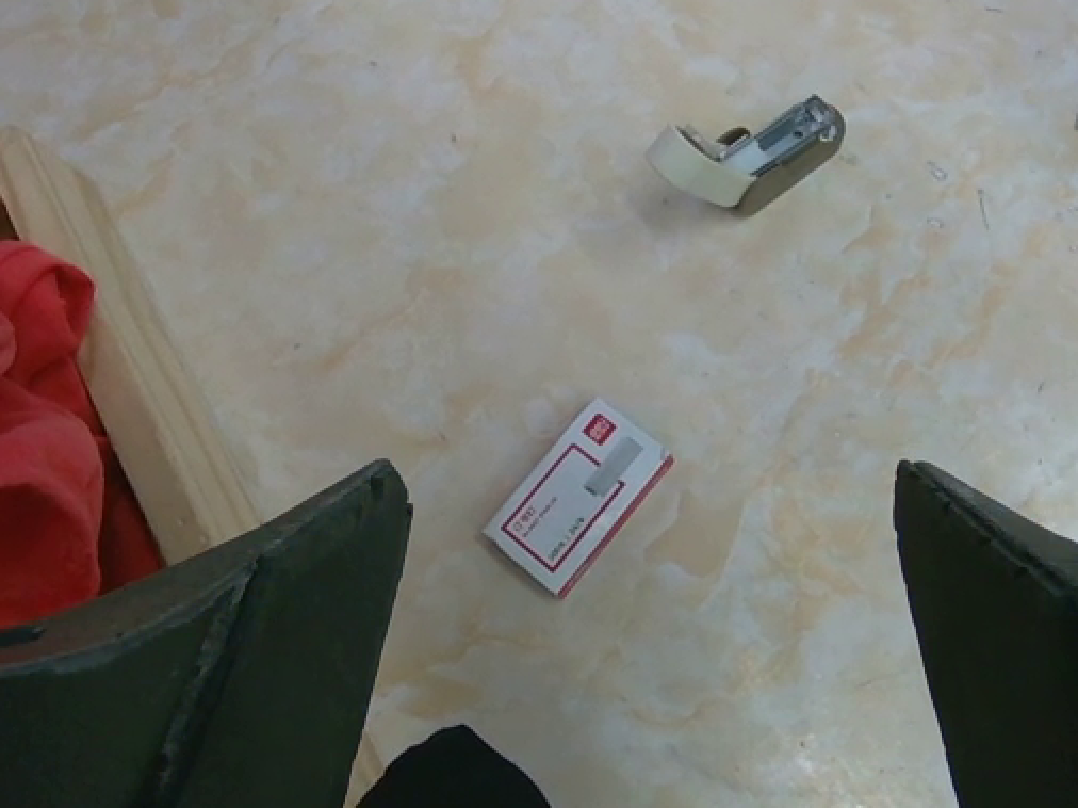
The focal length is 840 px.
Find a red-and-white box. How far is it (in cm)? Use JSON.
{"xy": [599, 472], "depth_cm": 31.7}
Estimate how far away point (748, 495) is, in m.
0.323
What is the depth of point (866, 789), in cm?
28.9
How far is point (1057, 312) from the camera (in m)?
0.337
